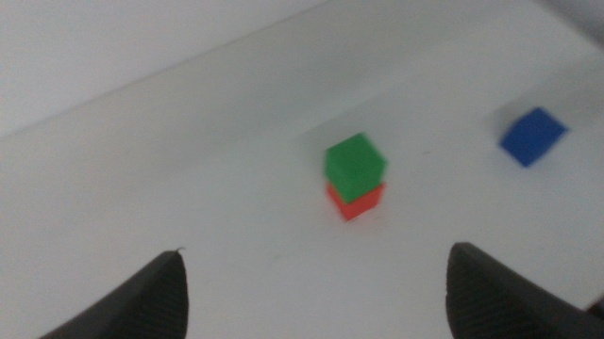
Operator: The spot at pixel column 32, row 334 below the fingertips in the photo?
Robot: Yes.
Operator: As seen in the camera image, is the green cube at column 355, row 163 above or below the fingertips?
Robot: In the camera image, the green cube at column 355, row 163 is above the fingertips.
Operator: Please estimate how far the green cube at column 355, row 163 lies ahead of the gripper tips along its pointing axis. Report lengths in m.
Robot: Something like 0.332 m.
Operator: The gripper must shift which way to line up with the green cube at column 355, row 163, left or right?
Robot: Right, no doubt.
